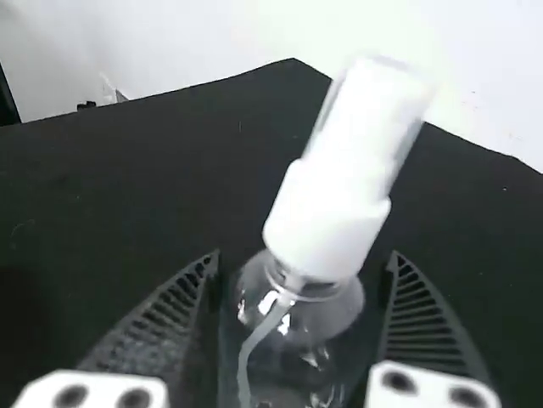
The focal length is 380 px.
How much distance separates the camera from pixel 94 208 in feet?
0.869

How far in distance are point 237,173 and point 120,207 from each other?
0.291 ft

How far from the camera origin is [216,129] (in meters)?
0.346

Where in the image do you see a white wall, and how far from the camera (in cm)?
(170,42), 81.7 cm

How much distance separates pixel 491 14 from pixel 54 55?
59.51 inches

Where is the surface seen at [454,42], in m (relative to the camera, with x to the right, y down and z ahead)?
(0.179, -0.150, 0.369)

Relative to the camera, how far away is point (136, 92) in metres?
1.093

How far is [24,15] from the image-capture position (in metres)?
1.315

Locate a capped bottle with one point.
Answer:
(296, 331)

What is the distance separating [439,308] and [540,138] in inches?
12.92

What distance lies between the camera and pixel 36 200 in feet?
0.882

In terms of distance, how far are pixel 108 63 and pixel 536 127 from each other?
1.142 metres

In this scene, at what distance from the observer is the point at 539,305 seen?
0.217 meters

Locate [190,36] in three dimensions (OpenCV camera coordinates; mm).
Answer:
(-147, -313, 747)

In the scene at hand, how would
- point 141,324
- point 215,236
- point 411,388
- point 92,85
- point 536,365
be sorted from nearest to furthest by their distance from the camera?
point 411,388
point 141,324
point 536,365
point 215,236
point 92,85

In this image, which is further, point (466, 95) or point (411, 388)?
point (466, 95)

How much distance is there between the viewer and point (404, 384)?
0.076 meters

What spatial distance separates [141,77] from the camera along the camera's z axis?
101.8 cm

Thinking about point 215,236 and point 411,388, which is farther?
point 215,236
